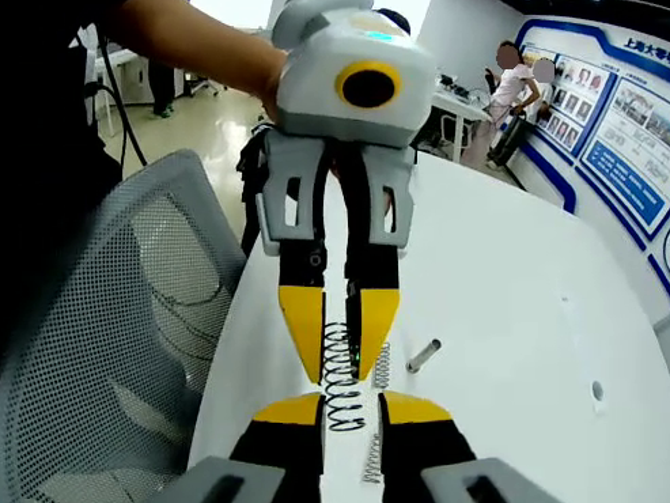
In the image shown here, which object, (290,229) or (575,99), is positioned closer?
(290,229)

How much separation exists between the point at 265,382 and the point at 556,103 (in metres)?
3.782

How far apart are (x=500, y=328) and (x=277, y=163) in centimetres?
39.0

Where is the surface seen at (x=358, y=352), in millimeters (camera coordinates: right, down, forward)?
(11, 51, 138)

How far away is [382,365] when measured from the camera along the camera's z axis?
29.3 centimetres

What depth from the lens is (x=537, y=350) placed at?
0.346 meters

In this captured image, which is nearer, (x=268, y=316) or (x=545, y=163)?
(x=268, y=316)

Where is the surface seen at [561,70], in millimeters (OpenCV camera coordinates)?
(2637, -2213, 2073)

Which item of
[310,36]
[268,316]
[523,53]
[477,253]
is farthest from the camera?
[523,53]

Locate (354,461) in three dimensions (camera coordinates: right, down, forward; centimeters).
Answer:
(1.5, 19.5, 21.5)

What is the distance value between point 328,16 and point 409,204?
0.349 feet

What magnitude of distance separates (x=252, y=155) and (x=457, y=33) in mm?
4340

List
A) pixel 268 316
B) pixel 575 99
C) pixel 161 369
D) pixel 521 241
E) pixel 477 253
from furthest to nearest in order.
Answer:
pixel 575 99 → pixel 521 241 → pixel 477 253 → pixel 268 316 → pixel 161 369

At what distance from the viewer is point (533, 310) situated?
0.407 meters

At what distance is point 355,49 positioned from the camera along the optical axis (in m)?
0.094

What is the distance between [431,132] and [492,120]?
63.4 cm

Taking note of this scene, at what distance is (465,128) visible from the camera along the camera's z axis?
211.6 cm

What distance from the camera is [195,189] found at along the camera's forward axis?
28.0cm

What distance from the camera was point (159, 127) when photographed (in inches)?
91.84

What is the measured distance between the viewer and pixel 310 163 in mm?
146

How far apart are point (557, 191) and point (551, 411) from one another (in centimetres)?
298.7

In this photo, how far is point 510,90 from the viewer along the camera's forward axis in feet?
6.064

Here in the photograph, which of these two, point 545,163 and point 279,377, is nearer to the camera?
point 279,377
